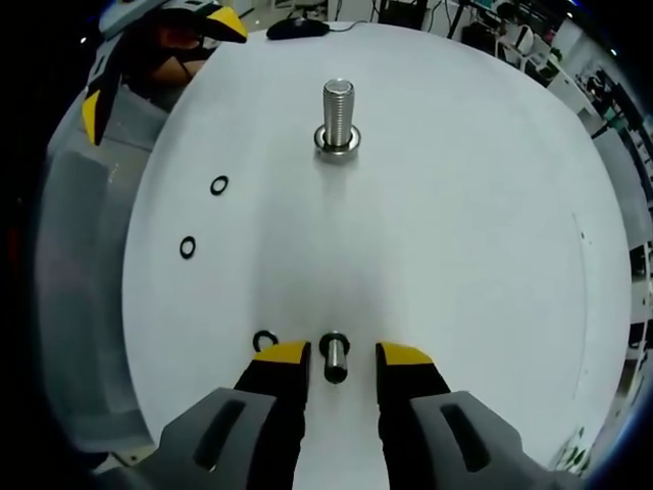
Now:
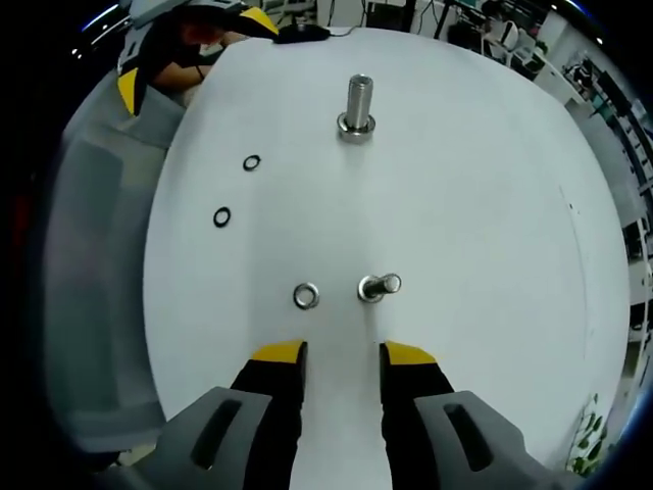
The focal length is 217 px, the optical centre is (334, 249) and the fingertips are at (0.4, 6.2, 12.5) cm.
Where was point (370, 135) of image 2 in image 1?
[355, 153]
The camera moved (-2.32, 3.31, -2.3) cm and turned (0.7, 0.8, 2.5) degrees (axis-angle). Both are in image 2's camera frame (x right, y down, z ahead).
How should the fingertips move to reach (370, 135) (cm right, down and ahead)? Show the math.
Match in image 1: (355, 153)
Lens distortion: too large to triangulate
Estimated depth: about 18.0 cm
Right of the camera: about 3.4 cm
Down from the camera: about -10.7 cm
Offset = (right, down, depth) - fingertips = (3.4, -10.7, 18.0) - (0.4, 6.2, 12.5) = (3.0, -16.9, 5.5) cm
Between the fingers? no
